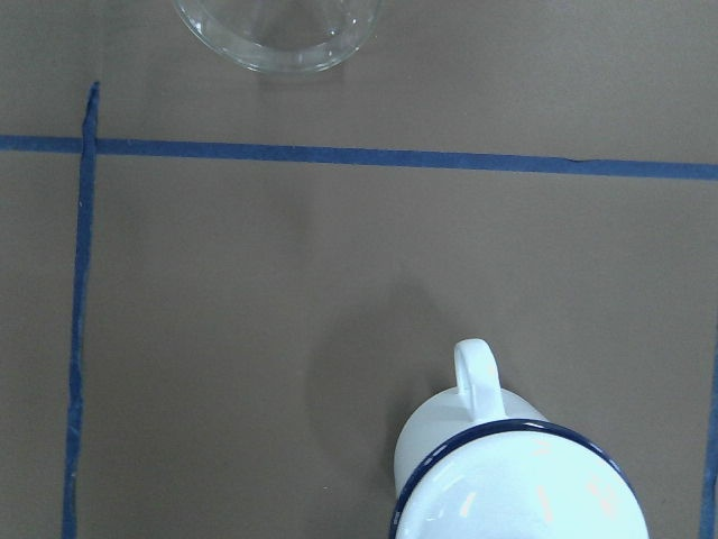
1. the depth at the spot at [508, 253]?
approx. 319 millimeters
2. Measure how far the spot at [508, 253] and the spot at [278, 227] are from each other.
approx. 142 millimeters
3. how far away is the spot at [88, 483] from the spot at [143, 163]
approx. 203 millimeters
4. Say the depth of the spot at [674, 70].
approx. 315 millimeters
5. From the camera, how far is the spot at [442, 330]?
approx. 321 millimeters
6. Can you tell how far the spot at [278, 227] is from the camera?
approx. 322 millimeters
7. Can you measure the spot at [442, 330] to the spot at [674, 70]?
approx. 211 millimeters
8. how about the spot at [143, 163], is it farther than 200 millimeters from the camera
yes
